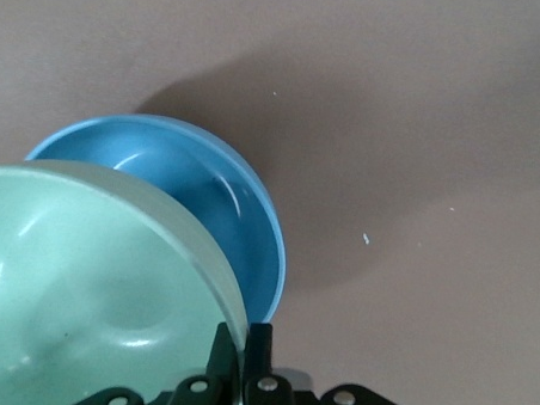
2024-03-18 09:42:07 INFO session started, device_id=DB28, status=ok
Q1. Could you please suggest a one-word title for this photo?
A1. Bowls

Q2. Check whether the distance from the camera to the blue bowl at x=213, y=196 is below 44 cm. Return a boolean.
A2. true

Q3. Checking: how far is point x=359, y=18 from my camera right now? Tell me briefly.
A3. The depth is 21.1 cm.

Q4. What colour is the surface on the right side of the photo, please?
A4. Greyish brown

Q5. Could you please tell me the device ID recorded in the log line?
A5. The device ID in the log line is DB28.

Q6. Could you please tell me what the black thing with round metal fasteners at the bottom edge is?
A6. A robot gripper

